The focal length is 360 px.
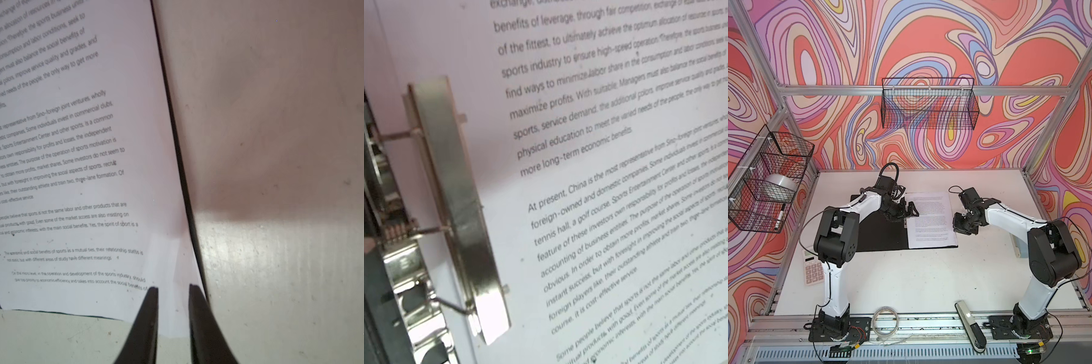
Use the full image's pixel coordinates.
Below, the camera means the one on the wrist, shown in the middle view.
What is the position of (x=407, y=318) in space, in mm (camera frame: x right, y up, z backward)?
(-44, -40, -113)

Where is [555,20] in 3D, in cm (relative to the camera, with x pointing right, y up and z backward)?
(0.3, 5.2, -12.7)

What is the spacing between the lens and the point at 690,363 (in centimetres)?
23.0

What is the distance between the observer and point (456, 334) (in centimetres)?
12.5

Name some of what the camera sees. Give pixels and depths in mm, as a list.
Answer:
- spine clip (455, 205): 103 mm

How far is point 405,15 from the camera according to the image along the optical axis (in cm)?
9.8

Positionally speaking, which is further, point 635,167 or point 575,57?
point 635,167

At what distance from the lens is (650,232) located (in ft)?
0.592

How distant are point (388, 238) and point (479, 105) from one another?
4.7 centimetres

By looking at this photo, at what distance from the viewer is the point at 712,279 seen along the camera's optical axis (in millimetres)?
225

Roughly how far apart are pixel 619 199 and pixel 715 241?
0.094m

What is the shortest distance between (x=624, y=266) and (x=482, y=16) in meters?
0.119

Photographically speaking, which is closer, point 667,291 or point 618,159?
point 618,159

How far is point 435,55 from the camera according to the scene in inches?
4.12

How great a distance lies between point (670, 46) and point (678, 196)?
6.9 centimetres

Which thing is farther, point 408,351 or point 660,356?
point 660,356

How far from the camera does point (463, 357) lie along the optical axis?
0.421ft

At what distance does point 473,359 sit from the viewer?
0.131m
